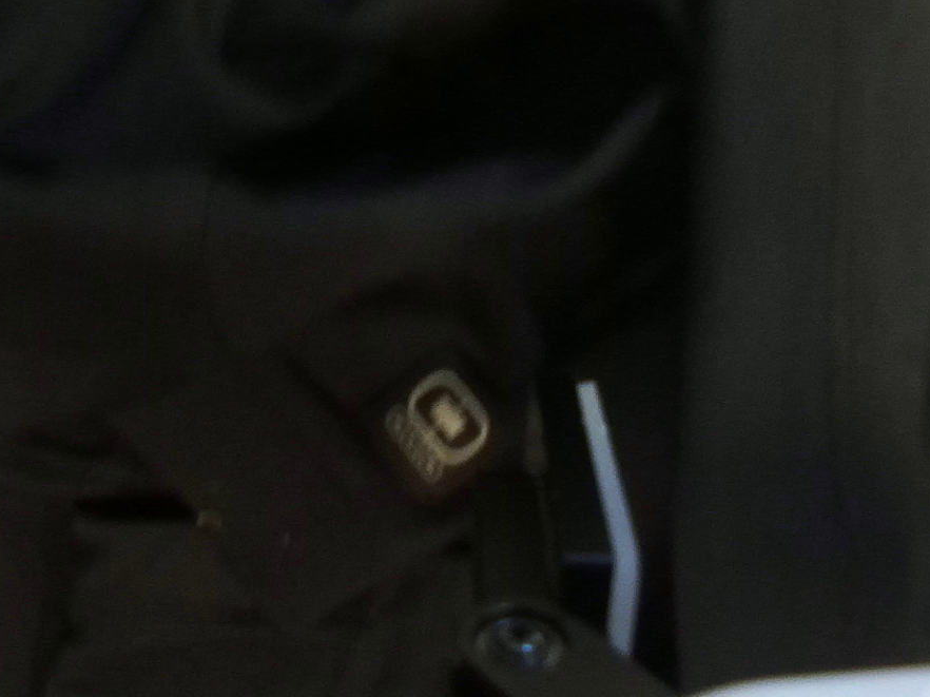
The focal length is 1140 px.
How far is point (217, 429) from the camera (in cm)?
22.4
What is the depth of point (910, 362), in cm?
15.6
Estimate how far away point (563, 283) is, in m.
0.197
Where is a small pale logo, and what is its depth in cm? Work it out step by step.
Pixel: (441, 423)
Edge pixels: (414, 388), (465, 463)
Span in pixels = sqrt((465 - 414)**2 + (463 - 388)**2) = 91 px
Real span ~ 1.7 cm
Distance from the camera = focal length * real span / span in pixels = 1140 * 1.7 / 91 = 21.3 cm
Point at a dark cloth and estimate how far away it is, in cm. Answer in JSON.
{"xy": [257, 122], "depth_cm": 18.7}
